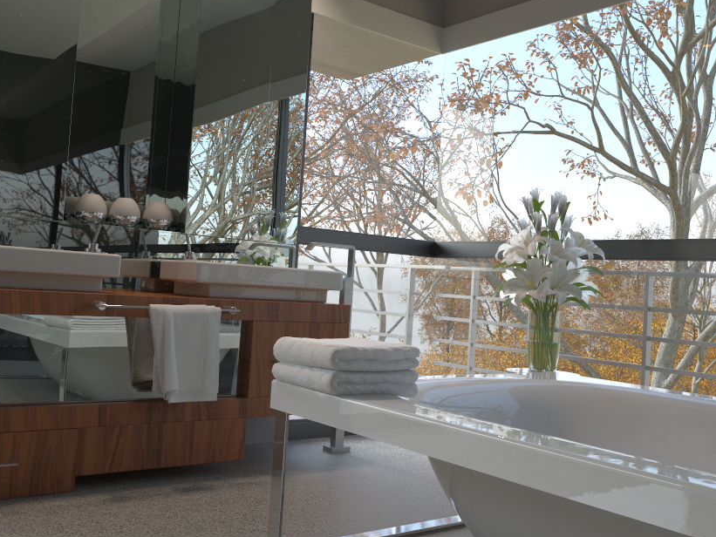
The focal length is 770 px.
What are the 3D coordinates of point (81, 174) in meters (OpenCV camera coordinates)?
(-1.24, -0.42, 3.41)

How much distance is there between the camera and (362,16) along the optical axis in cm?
412

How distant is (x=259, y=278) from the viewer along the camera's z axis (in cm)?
328

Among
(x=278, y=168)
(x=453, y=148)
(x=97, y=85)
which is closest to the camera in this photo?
(x=97, y=85)

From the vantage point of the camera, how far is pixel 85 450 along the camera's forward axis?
9.08 ft

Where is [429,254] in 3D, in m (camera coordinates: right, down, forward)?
(0.41, -0.08, 4.49)

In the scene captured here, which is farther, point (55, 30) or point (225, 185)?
point (225, 185)

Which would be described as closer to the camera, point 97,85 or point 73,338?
point 73,338

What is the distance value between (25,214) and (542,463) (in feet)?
7.69

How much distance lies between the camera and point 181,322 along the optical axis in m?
2.89

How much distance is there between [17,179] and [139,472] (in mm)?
1263

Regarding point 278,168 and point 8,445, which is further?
point 278,168

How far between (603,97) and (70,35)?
415 centimetres

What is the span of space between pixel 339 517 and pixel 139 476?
2.83 ft

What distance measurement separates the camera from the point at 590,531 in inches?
66.9

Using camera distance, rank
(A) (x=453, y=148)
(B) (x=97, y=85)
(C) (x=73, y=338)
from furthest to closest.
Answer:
(A) (x=453, y=148)
(B) (x=97, y=85)
(C) (x=73, y=338)

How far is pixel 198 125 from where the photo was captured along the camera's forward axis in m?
3.51

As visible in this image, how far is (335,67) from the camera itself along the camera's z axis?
32.1ft

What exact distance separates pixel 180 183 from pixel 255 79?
630 mm

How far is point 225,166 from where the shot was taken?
360 cm

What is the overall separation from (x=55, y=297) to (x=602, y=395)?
1.92 metres

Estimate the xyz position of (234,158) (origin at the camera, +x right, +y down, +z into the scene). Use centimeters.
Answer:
(-59, -52, 363)

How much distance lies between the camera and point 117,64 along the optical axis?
3.50m
